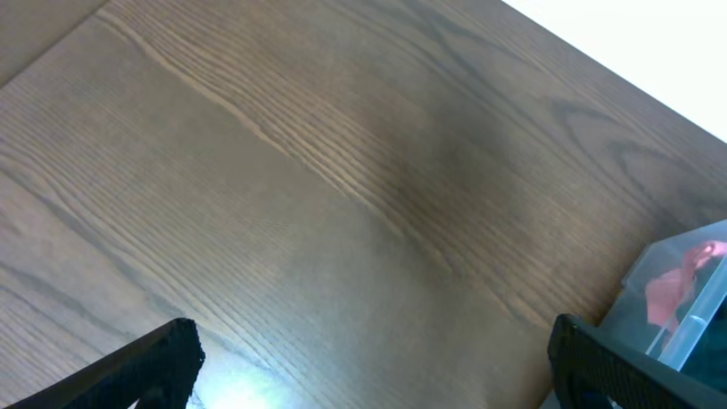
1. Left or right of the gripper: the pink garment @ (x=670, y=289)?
Right.
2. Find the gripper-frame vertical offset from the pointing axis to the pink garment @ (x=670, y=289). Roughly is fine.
14 centimeters down.
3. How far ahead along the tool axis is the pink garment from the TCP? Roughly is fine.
19 centimeters.
